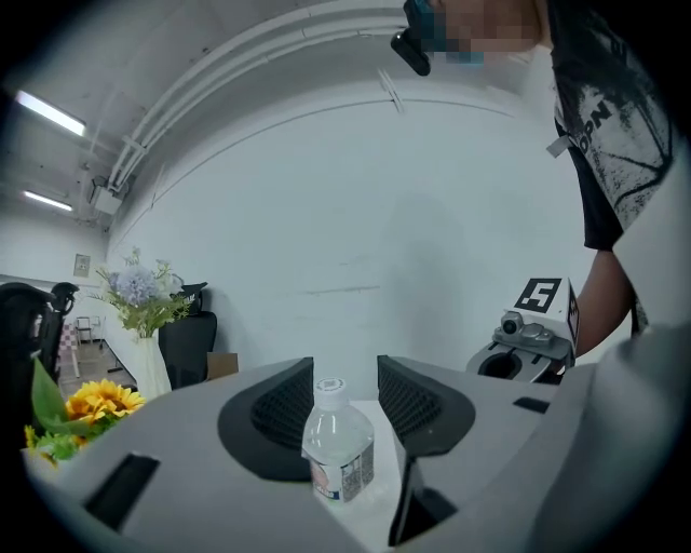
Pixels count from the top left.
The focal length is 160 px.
Question: what depth is the surface at (491, 281) at
A. 107.9in
B. 61.5in
C. 35.0in
D. 20.0in
Answer: D.

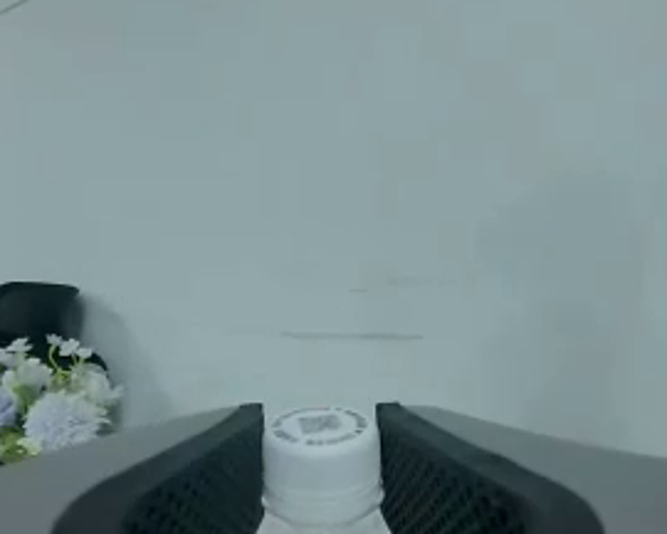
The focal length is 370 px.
Question: what depth is the surface at (423, 446) at
A. 3.2in
B. 1.5in
C. 0.3in
D. 0.7in
Answer: A.

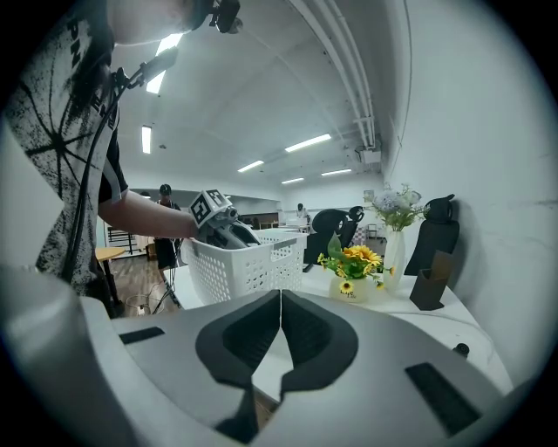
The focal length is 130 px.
Question: what depth is the surface at (332, 143) at
A. 301.6in
B. 142.4in
Answer: B.

